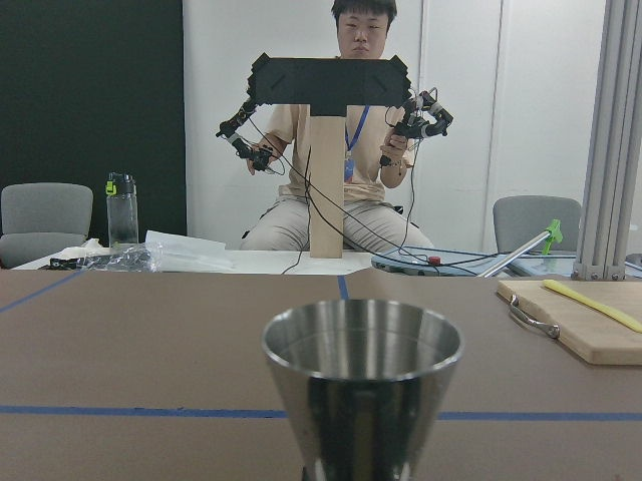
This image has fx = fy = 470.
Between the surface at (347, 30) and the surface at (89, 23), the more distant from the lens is the surface at (89, 23).
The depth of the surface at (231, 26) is 2.4 meters.
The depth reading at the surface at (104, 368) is 0.4 meters.
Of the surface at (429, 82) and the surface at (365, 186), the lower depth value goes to the surface at (365, 186).
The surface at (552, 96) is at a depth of 2.6 meters.
